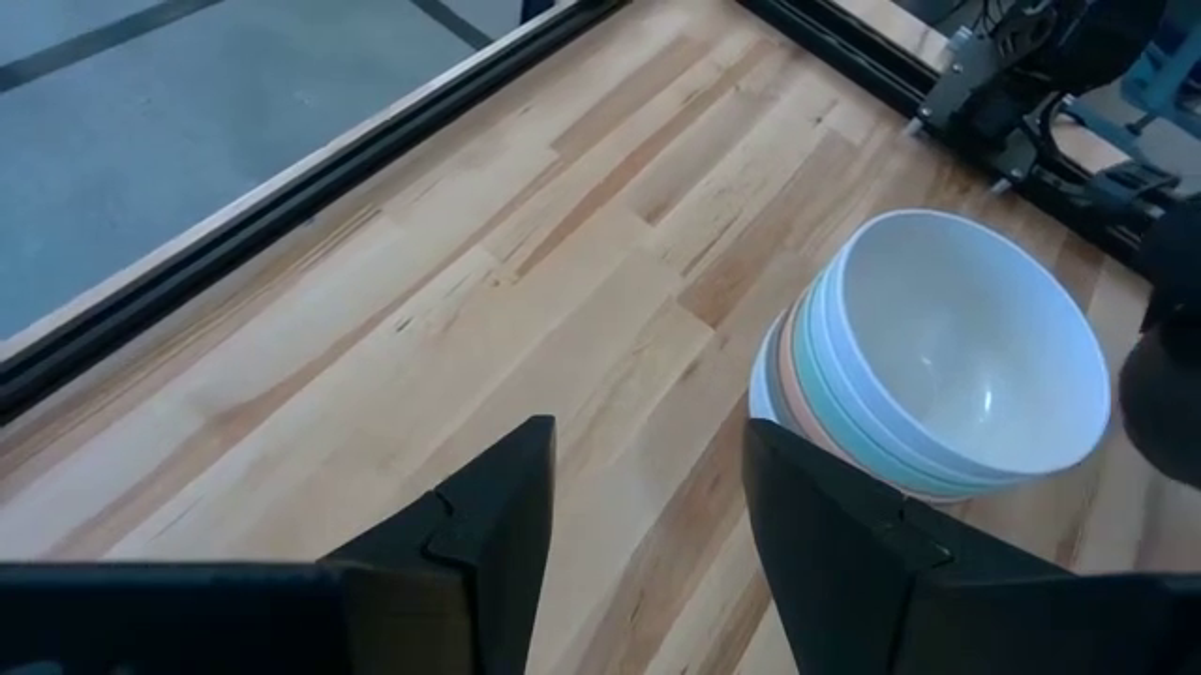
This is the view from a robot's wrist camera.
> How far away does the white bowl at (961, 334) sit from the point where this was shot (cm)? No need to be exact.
35
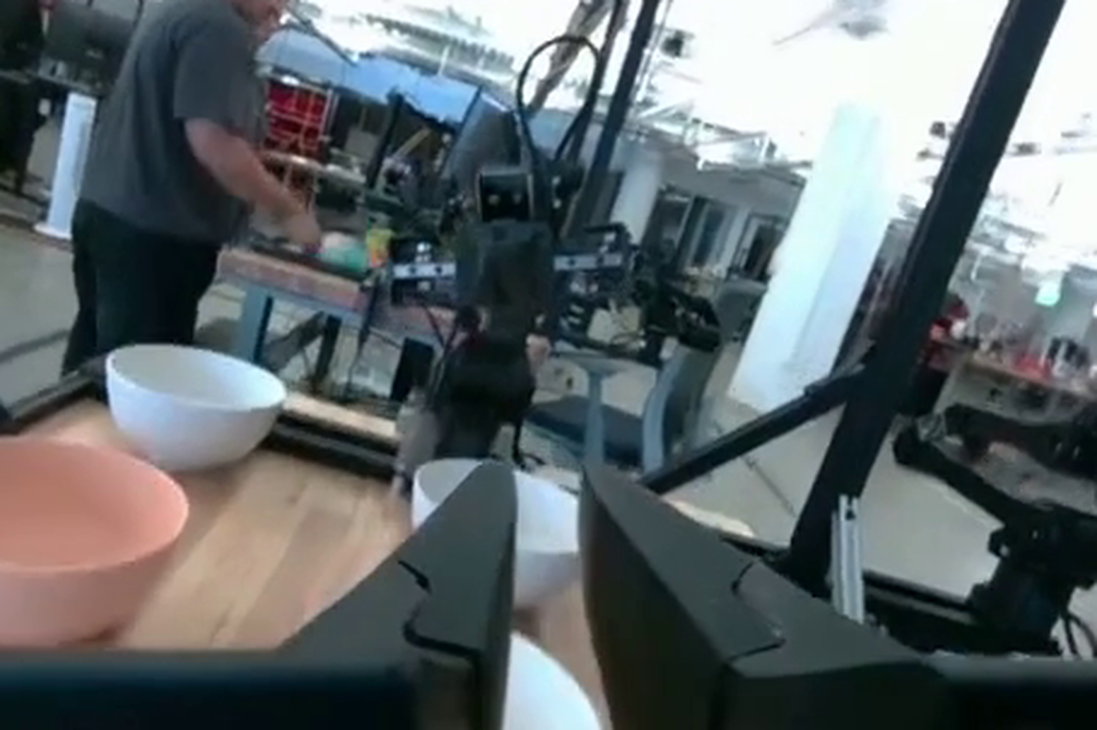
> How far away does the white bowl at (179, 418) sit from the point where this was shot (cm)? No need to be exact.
62
